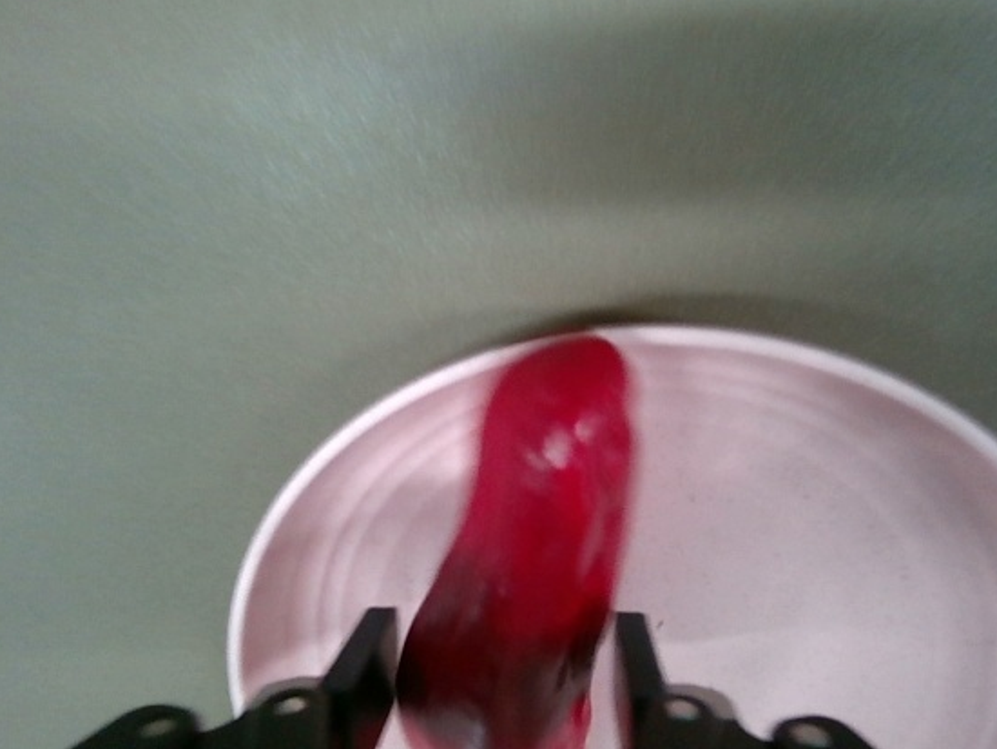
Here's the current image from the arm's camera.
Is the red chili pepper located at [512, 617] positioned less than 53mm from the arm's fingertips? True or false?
True
